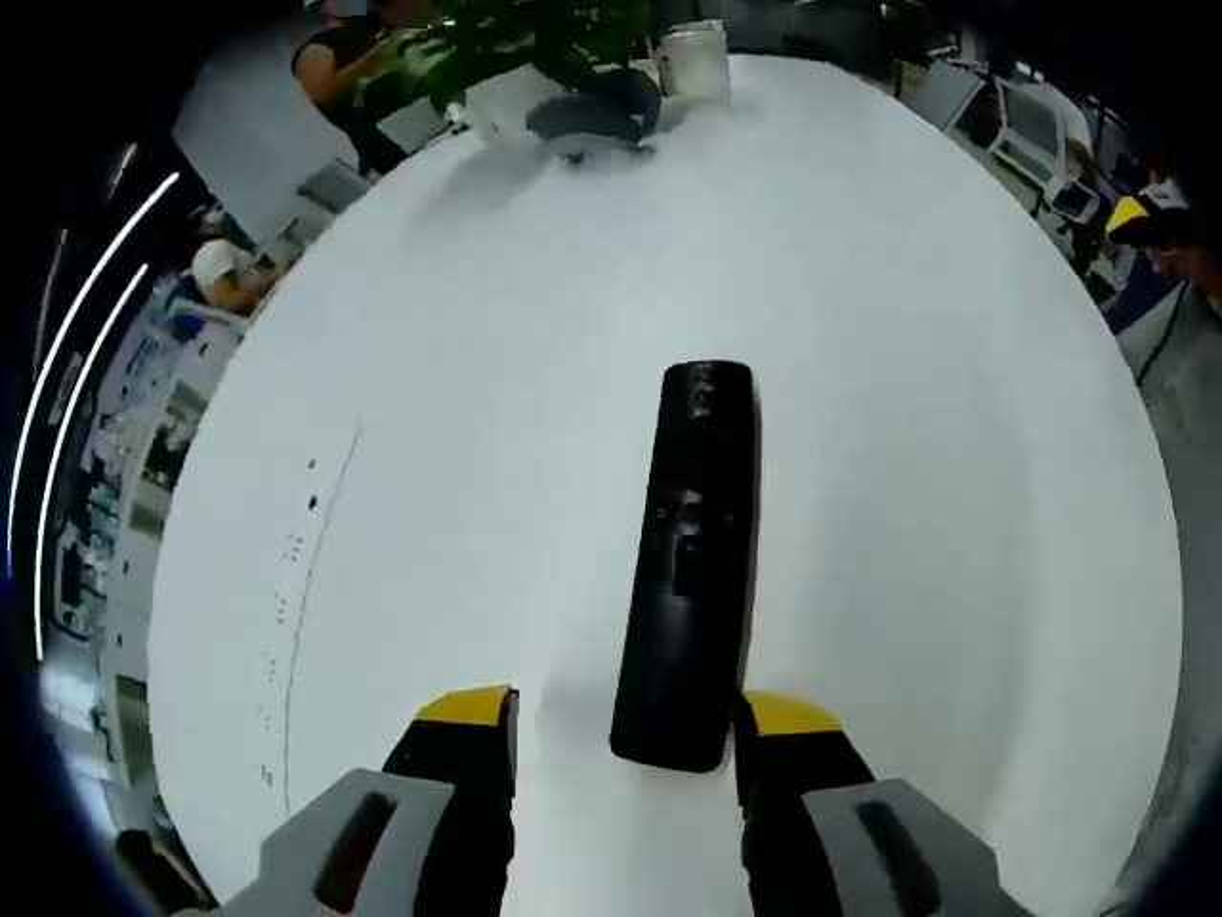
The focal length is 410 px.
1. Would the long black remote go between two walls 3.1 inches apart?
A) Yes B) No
A
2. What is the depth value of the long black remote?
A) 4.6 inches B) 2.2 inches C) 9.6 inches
A
